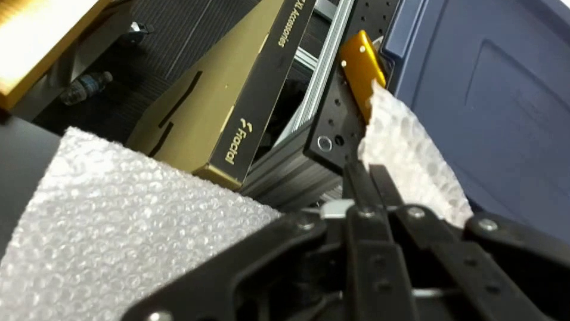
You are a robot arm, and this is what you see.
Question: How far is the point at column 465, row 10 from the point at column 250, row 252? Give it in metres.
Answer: about 0.405 metres

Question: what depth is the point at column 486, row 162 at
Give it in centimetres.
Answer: about 40.8 centimetres

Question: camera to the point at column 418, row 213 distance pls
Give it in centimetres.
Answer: about 12.7 centimetres

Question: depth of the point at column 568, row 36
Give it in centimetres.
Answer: about 49.1 centimetres

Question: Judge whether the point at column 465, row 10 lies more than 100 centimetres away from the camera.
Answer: no

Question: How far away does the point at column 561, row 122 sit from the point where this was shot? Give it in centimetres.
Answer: about 47.1 centimetres

